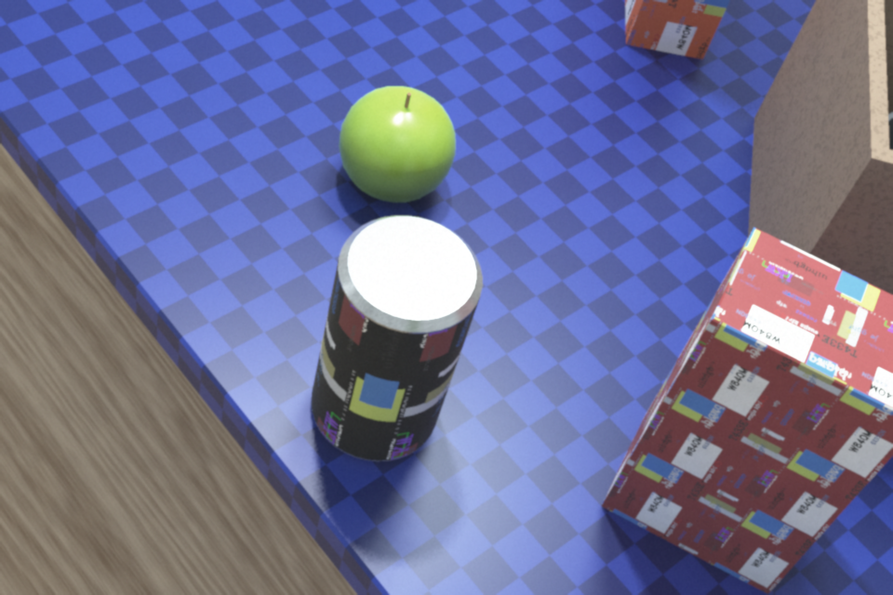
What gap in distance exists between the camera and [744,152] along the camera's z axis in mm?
864

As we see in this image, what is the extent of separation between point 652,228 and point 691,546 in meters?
0.214

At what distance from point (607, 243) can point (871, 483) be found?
0.201 metres

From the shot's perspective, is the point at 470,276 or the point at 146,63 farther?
the point at 146,63

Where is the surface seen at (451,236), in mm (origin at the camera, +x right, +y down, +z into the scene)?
(2, -28, 616)

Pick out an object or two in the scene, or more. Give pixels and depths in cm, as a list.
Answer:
- box (766, 416): 58.3 cm

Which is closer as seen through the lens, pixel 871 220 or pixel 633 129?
pixel 871 220

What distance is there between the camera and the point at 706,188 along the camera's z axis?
33.03 inches

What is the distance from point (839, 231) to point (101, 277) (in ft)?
3.401

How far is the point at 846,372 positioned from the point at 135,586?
93.1cm

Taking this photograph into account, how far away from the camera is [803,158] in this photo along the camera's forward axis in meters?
0.745

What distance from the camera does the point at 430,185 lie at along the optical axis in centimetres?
75.7

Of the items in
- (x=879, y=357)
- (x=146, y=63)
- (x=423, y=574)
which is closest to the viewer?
(x=879, y=357)

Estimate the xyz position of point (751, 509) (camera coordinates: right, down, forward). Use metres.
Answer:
(0.144, 0.100, 0.633)

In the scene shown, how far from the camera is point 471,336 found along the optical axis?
2.418ft

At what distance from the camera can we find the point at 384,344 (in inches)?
23.40

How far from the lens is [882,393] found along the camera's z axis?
550mm

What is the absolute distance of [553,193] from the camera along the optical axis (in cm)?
81.2
